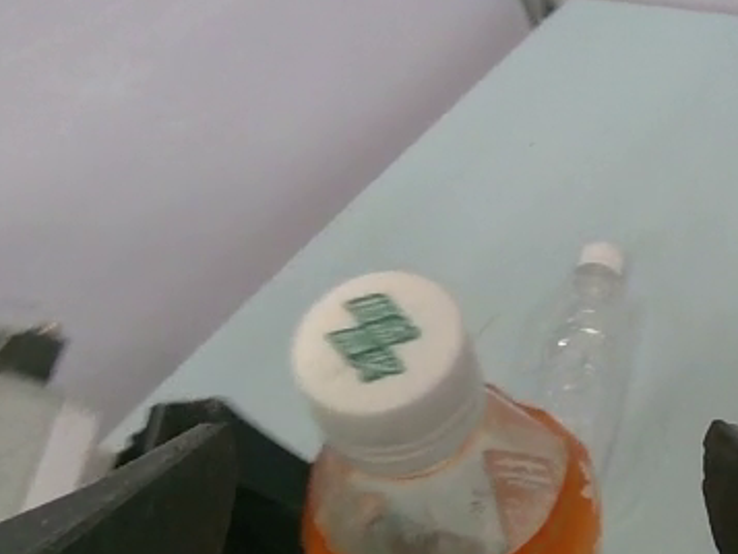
real distance the surface at (637, 242) to the surface at (629, 79) (millimetres): 217
the surface at (635, 85) z distance from camera (millimetres): 725
camera range to the surface at (176, 269) (millimetres): 788
the surface at (629, 79) camera depth (millimetres): 735
3D dist the surface at (497, 368) to the surface at (87, 205) (millimetres): 384
